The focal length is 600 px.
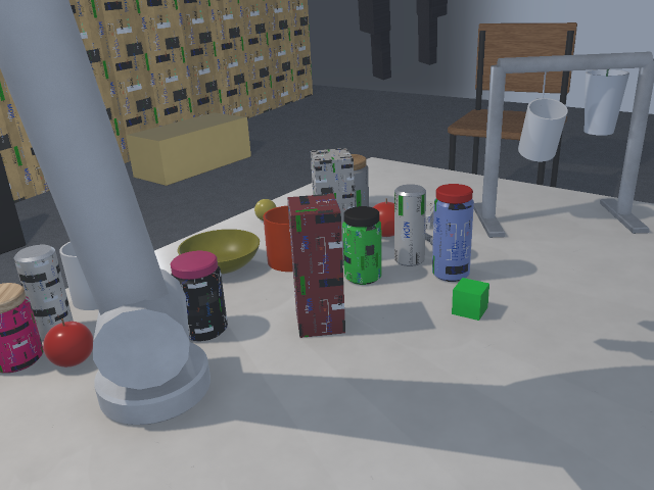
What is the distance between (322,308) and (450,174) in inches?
30.66

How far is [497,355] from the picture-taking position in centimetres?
78.5

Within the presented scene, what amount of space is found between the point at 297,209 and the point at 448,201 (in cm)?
26.2

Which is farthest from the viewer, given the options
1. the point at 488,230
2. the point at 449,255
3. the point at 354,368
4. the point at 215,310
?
the point at 488,230

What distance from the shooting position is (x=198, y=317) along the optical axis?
0.827 m

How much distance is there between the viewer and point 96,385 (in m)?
0.712

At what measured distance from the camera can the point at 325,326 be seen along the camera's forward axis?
842 millimetres

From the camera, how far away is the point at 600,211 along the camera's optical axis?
1.221 m

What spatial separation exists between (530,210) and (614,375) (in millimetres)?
561

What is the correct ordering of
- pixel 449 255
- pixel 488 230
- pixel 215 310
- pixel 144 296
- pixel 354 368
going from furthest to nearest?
pixel 488 230 > pixel 449 255 > pixel 215 310 > pixel 354 368 > pixel 144 296

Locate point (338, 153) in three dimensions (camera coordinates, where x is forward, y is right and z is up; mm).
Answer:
(1003, 20, 153)

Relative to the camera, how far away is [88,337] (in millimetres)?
799

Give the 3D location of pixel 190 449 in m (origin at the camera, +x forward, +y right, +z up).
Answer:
(0.654, -0.149, -0.224)

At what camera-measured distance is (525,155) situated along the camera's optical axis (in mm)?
1122

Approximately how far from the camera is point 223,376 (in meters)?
0.772

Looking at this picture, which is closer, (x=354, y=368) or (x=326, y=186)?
(x=354, y=368)

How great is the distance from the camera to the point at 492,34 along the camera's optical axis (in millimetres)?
2723

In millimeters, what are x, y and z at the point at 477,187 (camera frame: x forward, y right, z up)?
(1392, 350, 134)

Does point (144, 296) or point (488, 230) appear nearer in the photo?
point (144, 296)

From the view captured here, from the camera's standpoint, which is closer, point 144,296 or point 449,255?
point 144,296

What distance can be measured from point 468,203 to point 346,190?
0.200m

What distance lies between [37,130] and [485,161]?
2.680ft

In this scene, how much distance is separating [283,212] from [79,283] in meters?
0.362
